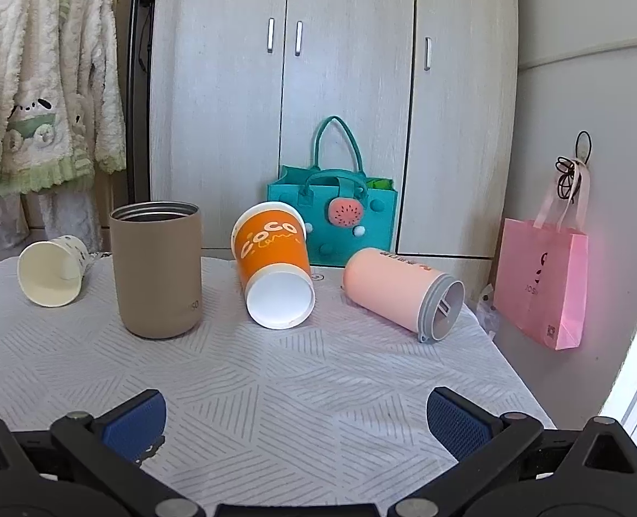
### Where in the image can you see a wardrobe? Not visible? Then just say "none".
334,83

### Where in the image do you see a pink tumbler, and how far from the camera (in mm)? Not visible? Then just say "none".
404,294, 353 mm

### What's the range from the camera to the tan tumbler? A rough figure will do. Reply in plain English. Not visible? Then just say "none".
292 mm, roughly.

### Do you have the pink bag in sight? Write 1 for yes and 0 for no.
1

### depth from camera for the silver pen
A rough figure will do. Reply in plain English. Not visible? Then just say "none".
none

